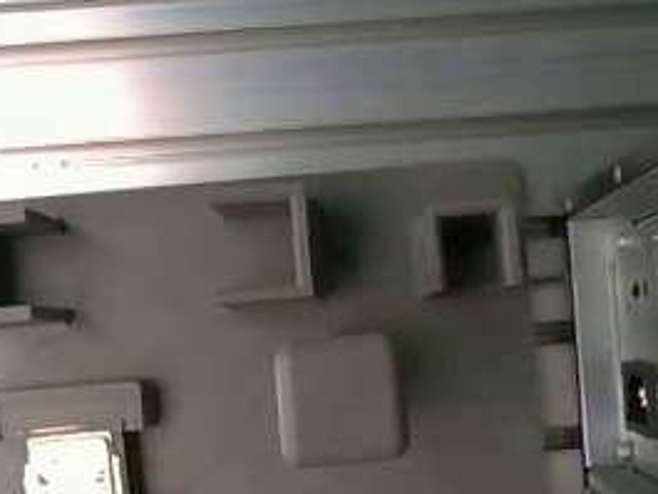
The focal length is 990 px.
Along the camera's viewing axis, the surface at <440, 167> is 15 in out.
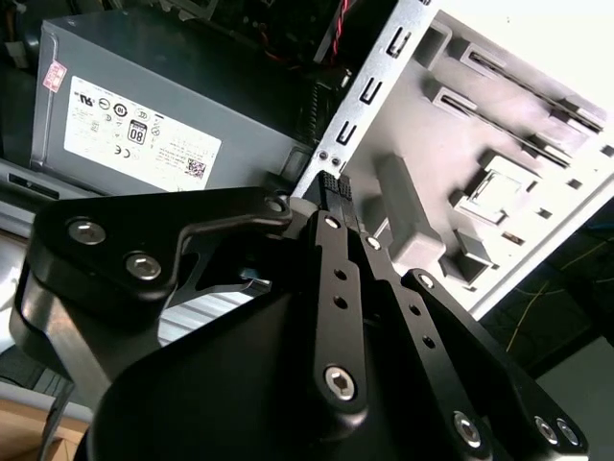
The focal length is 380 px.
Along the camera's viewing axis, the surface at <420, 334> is 3 in out.
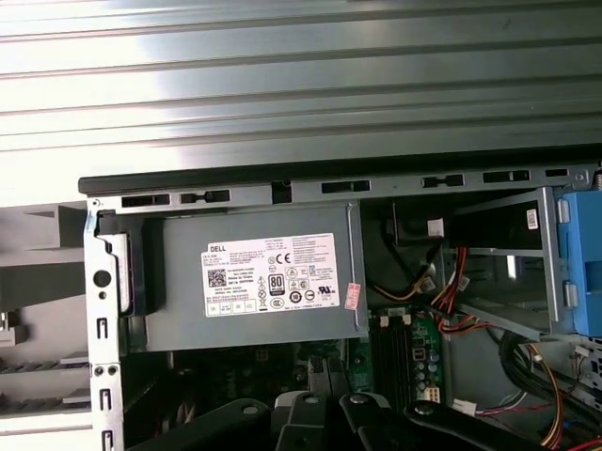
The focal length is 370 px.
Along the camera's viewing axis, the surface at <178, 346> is 8 in out.
